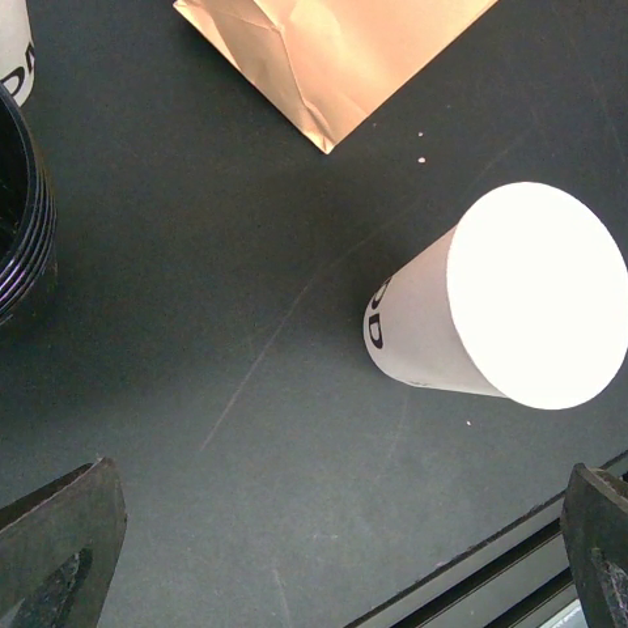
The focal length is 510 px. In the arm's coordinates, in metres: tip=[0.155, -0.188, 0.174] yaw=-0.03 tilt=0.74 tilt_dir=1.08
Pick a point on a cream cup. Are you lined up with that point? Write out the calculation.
Cream cup: pixel (517, 308)
Spot straight below the gripper: (216, 450)
Error right in the image ≈ 0.092 m
Error up in the image ≈ 0.057 m
Image right, in the arm's axes = (cos(yaw), sin(yaw)) = (cos(-0.03), sin(-0.03)) = (1.000, -0.030)
Image up, in the arm's axes = (-sin(yaw), cos(yaw)) = (0.030, 1.000)
Move = error right * image right + error up * image up = 0.092 * (1.000, -0.030) + 0.057 * (0.030, 1.000) = (0.094, 0.054) m
Target = tip + move = (0.155, -0.188) + (0.094, 0.054) = (0.249, -0.134) m
Distance to move = sqrt(0.094^2 + 0.054^2) = 0.108 m
Lined up (within 0.02 m)? 0.108 >= 0.02, so no
